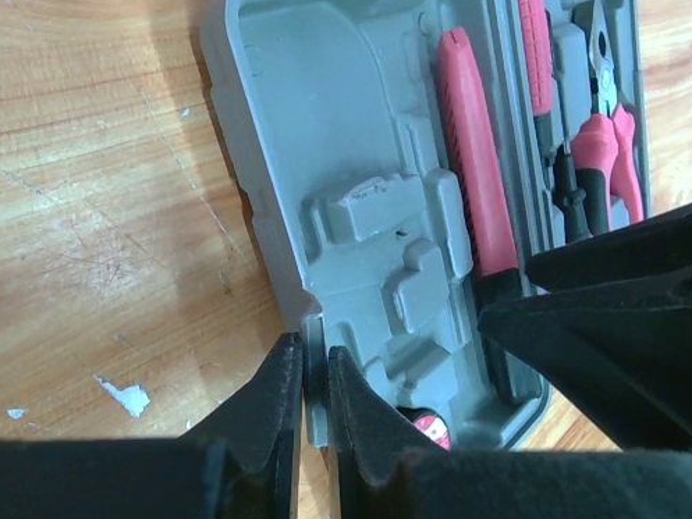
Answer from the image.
the point at (613, 77) z-depth ... 11.4 inches
z offset the point at (337, 127) from the point at (163, 210) ... 1.4 inches
the point at (680, 48)-the point at (304, 22) closer to camera ... the point at (304, 22)
